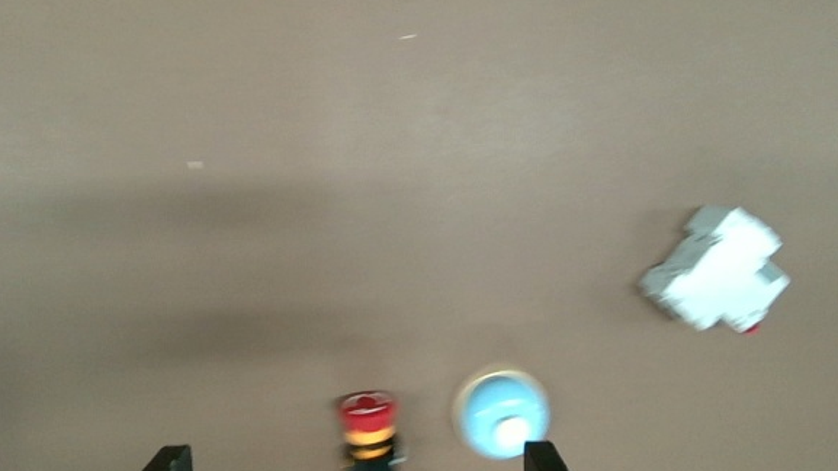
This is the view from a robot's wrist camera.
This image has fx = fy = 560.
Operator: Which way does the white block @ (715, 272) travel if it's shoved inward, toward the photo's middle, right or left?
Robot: left
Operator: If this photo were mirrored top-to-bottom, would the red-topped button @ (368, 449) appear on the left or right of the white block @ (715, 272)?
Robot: left
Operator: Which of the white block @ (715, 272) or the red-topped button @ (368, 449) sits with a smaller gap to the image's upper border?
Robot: the white block
